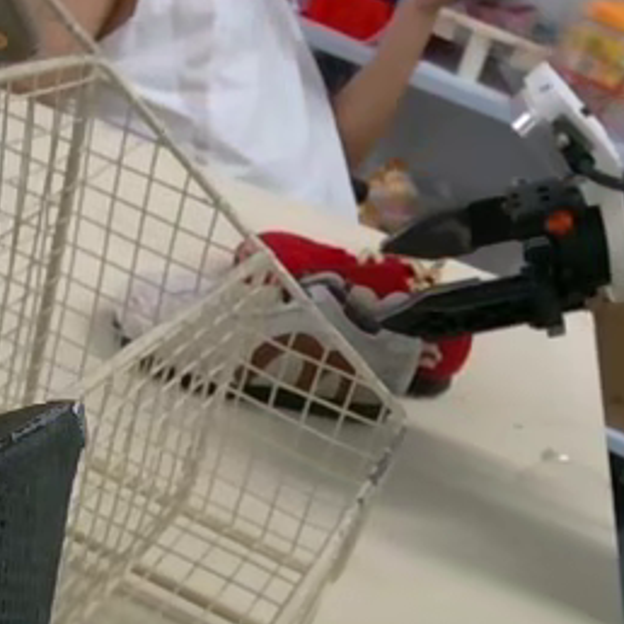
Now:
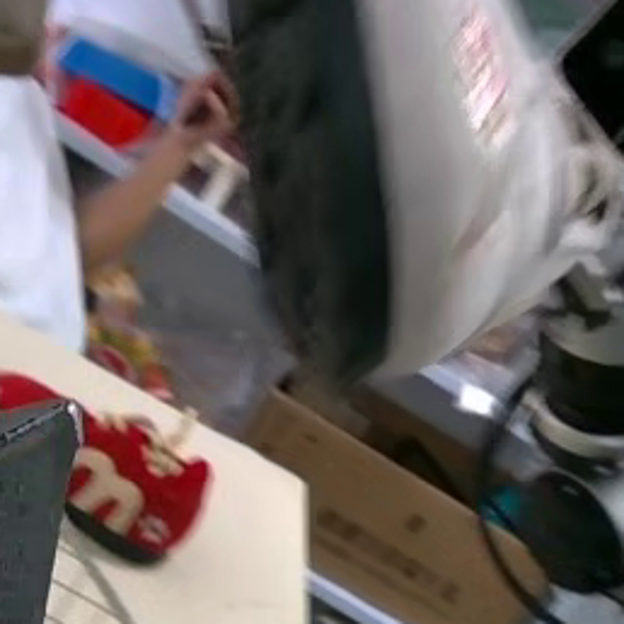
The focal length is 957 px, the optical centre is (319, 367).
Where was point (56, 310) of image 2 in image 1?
[328, 198]
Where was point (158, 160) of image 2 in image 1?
[399, 34]
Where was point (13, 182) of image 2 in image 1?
[265, 81]
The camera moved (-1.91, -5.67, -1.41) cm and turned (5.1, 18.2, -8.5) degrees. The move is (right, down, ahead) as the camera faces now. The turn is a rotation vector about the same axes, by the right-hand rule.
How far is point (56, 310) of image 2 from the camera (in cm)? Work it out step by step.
In image 1: (328, 198)
Lens distortion: small
Corrected for the turn = (328, 198) rotated by (-5.1, -18.2, 8.5) degrees = (37, 260)
Parallax in y = 260 − 310 = -50 px
Pixels from centre = 260 − 367 = -107 px
Depth = (focal length × move down − pixels from centre × move ahead) / parallax = (957 × (-5.67) − (-107) × (-1.41)) / (-50) = (-5426.19 − 150.87) / (-50) = -5577.06 / (-50) = 111.5 cm
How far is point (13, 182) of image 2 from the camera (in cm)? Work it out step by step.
In image 1: (265, 81)
Lens distortion: small
Corrected for the turn = (265, 81) rotated by (-5.1, -18.2, 8.5) degrees = (-10, 129)
Parallax in y = 129 − 182 = -53 px
Pixels from centre = 129 − 367 = -238 px
Depth = (focal length × move down − pixels from centre × move ahead) / parallax = (957 × (-5.67) − (-238) × (-1.41)) / (-53) = (-5426.19 − 335.58) / (-53) = -5761.77 / (-53) = 108.7 cm
